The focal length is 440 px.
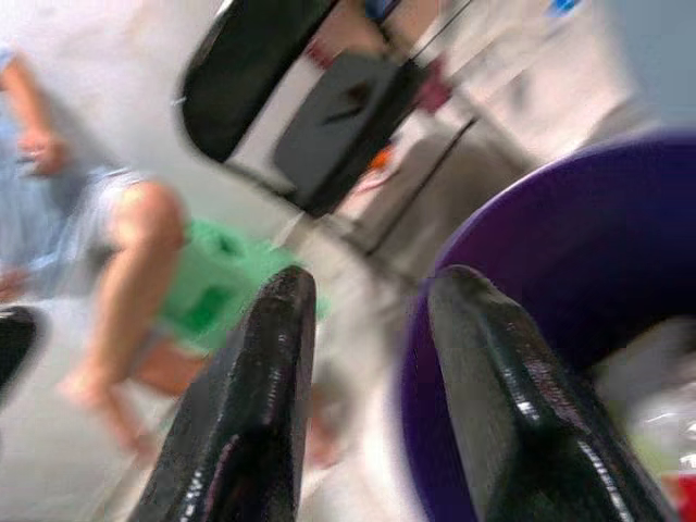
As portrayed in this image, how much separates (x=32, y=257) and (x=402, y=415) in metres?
1.061

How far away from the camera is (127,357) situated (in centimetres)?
87.2

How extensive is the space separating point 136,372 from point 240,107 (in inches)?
22.87

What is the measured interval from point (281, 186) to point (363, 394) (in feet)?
1.895

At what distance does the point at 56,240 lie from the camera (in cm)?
100.9

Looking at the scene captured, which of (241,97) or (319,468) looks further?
(319,468)

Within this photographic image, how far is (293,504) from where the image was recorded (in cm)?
6.7

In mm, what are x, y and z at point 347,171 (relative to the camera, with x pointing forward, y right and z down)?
(914, 1, -173)

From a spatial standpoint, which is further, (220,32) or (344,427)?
(344,427)

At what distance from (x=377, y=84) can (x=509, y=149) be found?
1.309 ft

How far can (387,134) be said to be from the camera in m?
0.903

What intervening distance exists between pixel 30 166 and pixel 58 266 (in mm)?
229

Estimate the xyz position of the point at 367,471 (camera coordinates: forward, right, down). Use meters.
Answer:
(1.031, 0.047, 0.507)

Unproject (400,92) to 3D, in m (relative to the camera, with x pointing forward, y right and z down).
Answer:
(0.892, 0.109, -0.328)

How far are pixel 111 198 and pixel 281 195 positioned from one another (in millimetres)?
339

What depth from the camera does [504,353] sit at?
6.6cm

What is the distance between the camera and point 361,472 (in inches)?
41.14

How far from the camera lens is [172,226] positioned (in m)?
0.864

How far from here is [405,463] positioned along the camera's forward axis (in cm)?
26.8

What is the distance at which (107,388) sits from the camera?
2.832 ft
